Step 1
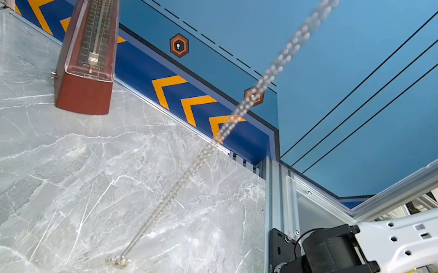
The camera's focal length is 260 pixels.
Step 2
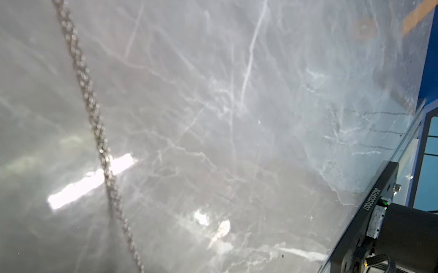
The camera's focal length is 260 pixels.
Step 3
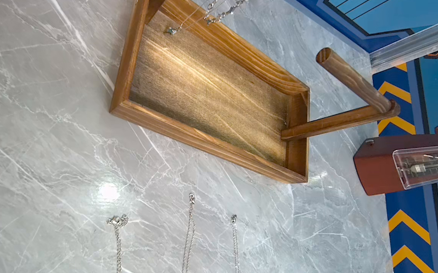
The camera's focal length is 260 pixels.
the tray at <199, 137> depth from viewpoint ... 291 millimeters
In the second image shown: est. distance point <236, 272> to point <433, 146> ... 573 millimeters
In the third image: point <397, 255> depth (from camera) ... 709 millimeters
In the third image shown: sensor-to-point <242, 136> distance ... 381 millimeters
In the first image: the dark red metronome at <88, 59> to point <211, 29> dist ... 255 millimeters
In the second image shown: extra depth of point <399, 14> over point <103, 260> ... 212 millimeters
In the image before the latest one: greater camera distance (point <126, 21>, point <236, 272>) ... Point <236, 272>
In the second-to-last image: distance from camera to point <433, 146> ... 550 millimeters
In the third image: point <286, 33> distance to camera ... 522 millimeters
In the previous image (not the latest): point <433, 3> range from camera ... 396 millimeters
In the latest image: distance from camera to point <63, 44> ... 240 millimeters
